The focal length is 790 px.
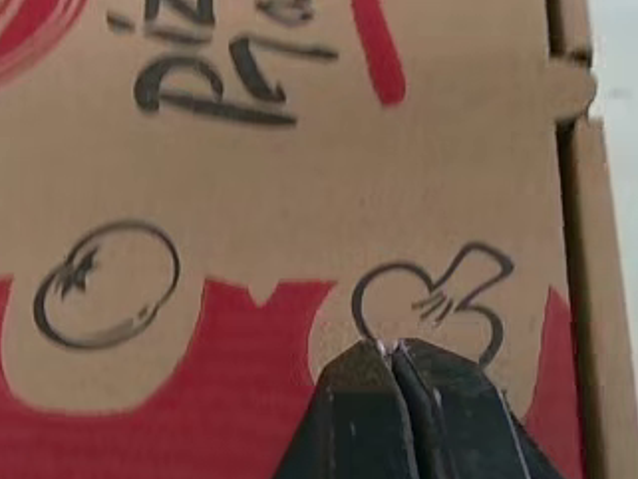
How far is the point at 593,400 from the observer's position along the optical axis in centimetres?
10.8

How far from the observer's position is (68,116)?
0.145 m

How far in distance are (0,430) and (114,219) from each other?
0.127ft

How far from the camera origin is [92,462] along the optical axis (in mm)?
102

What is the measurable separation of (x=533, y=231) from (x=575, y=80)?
0.037m

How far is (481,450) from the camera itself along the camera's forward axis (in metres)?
0.068

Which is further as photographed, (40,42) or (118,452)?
(40,42)

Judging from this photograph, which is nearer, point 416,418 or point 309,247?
point 416,418

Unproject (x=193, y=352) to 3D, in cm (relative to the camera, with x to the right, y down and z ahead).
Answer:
(-1.8, 1.6, 11.2)

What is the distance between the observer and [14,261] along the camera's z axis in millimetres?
125

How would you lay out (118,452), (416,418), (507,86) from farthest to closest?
(507,86) > (118,452) > (416,418)

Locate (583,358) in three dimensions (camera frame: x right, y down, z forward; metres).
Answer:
(0.038, 0.017, 0.111)

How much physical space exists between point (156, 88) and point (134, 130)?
0.036 ft

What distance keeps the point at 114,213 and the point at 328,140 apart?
3.8 centimetres

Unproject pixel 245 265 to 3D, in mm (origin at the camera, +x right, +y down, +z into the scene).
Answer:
(-11, 4, 122)

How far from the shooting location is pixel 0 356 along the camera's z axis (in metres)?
0.114

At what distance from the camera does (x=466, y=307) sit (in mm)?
113

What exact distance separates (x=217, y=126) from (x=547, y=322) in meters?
0.067

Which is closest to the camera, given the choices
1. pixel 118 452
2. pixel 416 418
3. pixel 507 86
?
pixel 416 418

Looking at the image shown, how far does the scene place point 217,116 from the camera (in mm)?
142

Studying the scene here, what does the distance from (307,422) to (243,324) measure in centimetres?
4.3

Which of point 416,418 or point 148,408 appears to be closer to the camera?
point 416,418

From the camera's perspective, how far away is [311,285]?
4.64 inches
